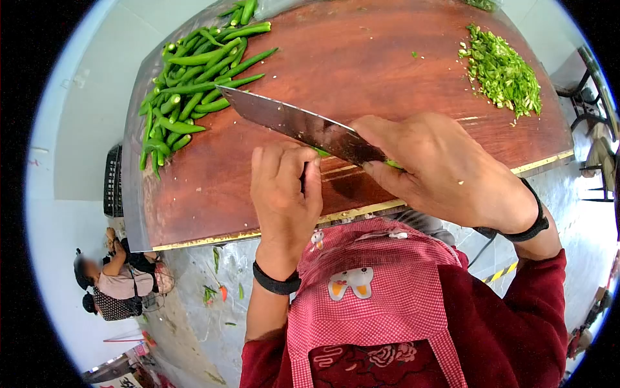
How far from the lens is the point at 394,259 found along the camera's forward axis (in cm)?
28.9

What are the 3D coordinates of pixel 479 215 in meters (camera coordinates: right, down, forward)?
(0.093, 0.011, 0.095)

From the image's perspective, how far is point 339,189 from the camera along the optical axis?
236mm

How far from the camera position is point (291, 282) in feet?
0.757

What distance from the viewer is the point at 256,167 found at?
0.197 meters

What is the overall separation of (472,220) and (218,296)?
1.467 metres

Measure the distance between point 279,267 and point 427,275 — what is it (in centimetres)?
18.3

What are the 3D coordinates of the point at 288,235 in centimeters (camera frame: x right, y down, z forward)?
(-4.1, 3.8, 19.9)

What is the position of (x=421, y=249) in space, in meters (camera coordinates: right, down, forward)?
(0.150, 0.082, 0.289)

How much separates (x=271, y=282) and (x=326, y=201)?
119mm

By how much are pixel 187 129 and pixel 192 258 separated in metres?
1.253

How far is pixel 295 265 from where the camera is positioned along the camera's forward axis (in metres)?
0.219

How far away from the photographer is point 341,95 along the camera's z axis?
0.777ft

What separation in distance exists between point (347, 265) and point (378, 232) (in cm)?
7.8

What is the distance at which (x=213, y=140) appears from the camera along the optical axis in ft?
0.877

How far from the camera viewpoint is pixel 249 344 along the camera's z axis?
22.8cm

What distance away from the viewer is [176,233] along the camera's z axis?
0.286 metres

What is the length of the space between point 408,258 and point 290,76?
0.324 meters
